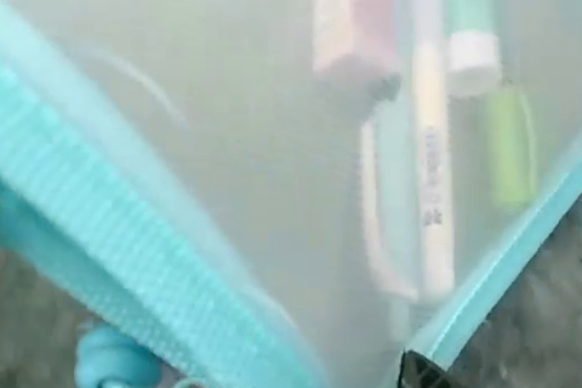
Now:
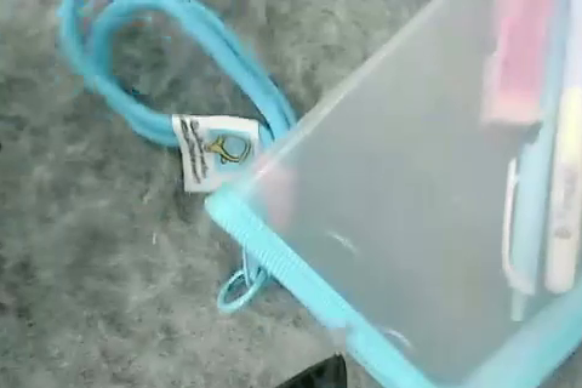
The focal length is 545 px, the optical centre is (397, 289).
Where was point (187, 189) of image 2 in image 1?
hidden
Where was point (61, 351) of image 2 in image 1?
out of view
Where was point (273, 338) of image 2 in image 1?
out of view
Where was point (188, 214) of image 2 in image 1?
hidden
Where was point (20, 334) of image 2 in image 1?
out of view
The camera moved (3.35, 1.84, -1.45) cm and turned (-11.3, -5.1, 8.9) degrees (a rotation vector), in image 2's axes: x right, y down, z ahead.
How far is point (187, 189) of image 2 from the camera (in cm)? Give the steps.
In image 1: hidden, so can't triangulate
Estimated depth ≈ 20.3 cm
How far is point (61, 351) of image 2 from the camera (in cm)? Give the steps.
In image 1: out of view, so can't triangulate
Estimated depth ≈ 20.7 cm
